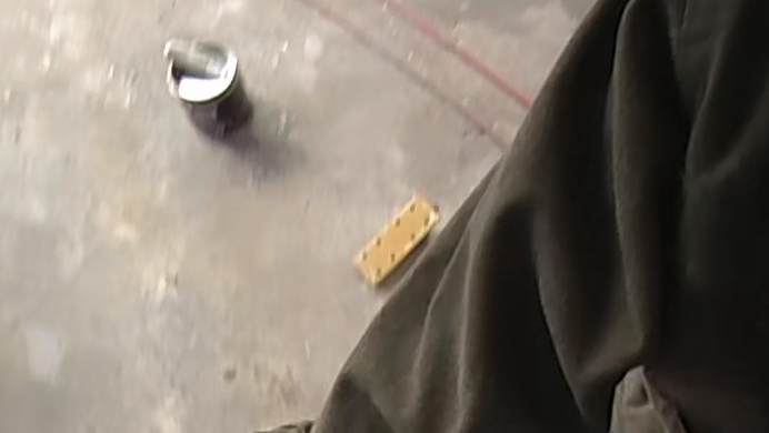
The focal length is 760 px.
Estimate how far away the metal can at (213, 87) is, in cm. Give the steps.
Endpoints: (209, 41), (209, 135)
Real size ~ 20.7 cm
Size in the image = 135 - 41 = 94 px
Distance from the camera = focal length * real size / size in the image = 760 * 20.7 / 94 = 167.4 cm
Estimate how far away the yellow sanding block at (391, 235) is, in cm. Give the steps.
Endpoints: (433, 204), (362, 275)
Real size ~ 20.6 cm
Size in the image = sqrt((433 - 362)**2 + (275 - 204)**2) = 100 px
Distance from the camera = focal length * real size / size in the image = 760 * 20.6 / 100 = 156.6 cm
